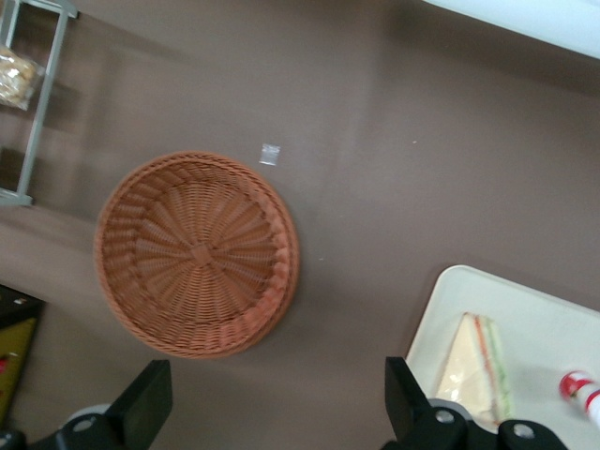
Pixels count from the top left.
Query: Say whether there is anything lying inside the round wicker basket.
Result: No, it is empty.
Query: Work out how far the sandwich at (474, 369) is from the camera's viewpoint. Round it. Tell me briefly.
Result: The scene depth at the sandwich at (474, 369) is 54 centimetres.
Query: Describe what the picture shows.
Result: A round brown wicker basket sits on a grey-brown surface, with a wrapped sandwich and a red-and-white item on a pale tray at the lower right and black gripper parts along the bottom edge.
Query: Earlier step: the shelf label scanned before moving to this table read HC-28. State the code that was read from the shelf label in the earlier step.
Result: The shelf label read HC-28.
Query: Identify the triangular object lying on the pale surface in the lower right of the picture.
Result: It is a wrapped triangular sandwich.
